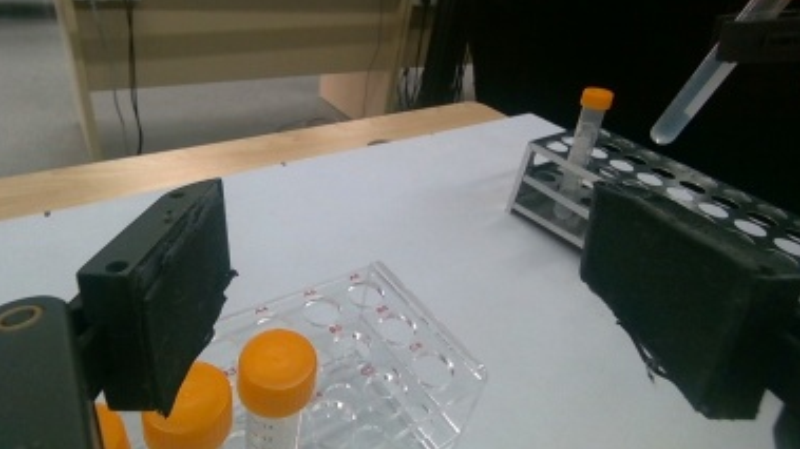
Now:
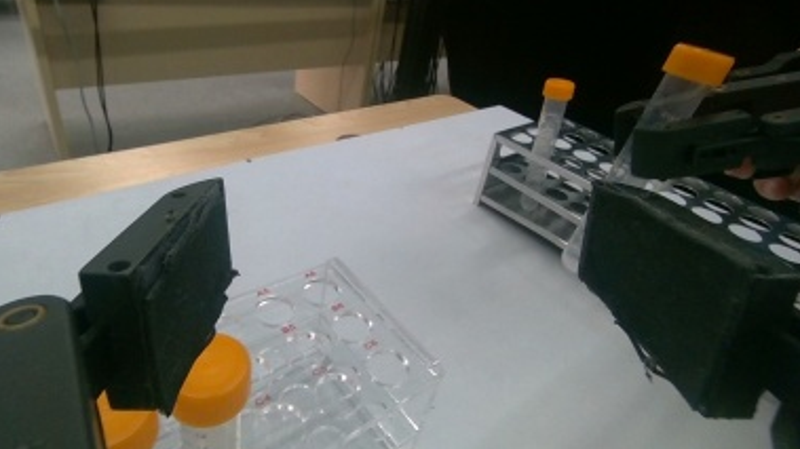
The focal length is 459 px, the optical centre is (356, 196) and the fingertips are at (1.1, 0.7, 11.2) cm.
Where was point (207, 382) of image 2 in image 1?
[275, 376]
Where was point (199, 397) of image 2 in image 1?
[272, 388]
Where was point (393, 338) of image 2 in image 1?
[438, 341]
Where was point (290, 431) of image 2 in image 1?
[332, 429]
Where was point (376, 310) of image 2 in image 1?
[420, 314]
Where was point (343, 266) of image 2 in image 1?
[385, 269]
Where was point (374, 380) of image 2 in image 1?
[421, 381]
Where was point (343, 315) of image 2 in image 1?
[386, 317]
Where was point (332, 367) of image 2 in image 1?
[378, 368]
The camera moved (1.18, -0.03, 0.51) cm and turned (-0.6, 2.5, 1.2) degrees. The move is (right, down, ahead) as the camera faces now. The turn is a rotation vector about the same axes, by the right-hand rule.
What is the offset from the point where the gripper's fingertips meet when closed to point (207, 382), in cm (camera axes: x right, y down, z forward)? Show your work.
Match in image 1: (275, 376)
Lens distortion: small
Without the rotation = (275, 376) rotated by (0.6, -2.5, -1.2) degrees = (258, 374)
Disparity in x = 258 - 207 = 51 px
Pixels from centre = 258 - 356 = -98 px
Depth = (focal length × move right - pixels from centre × move ahead) / disparity = (459 × 1.18 - (-98) × 0.51) / 51 = (541.62 - (-49.98)) / 51 = 591.6 / 51 = 11.6 cm
Right of the camera = (x - centre x) × depth / focal length = (207 - 356) × 11.6 / 459 = -3.8 cm
Down from the camera = (y - centre y) × depth / focal length = (382 - 196) × 11.6 / 459 = 4.7 cm
Offset = (right, down, depth) - fingertips = (-3.8, 4.7, 11.6) - (1.1, 0.7, 11.2) = (-4.9, 4.0, 0.4) cm
Between the fingers? no
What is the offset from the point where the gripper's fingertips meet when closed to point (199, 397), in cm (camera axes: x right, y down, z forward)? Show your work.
Match in image 1: (272, 388)
Lens distortion: small
Without the rotation = (272, 388) rotated by (0.6, -2.5, -1.2) degrees = (256, 386)
Disparity in x = 256 - 199 = 57 px
Pixels from centre = 256 - 356 = -100 px
Depth = (focal length × move right - pixels from centre × move ahead) / disparity = (459 × 1.18 - (-100) × 0.51) / 57 = (541.62 - (-51)) / 57 = 592.62 / 57 = 10.4 cm
Right of the camera = (x - centre x) × depth / focal length = (199 - 356) × 10.4 / 459 = -3.6 cm
Down from the camera = (y - centre y) × depth / focal length = (397 - 196) × 10.4 / 459 = 4.6 cm
Offset = (right, down, depth) - fingertips = (-3.6, 4.6, 10.4) - (1.1, 0.7, 11.2) = (-4.7, 3.9, -0.8) cm
Between the fingers? no
